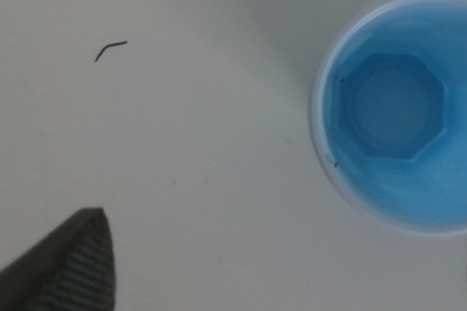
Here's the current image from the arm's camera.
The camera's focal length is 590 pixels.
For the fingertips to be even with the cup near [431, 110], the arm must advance 0.13 metres.
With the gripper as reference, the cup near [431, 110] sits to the right.
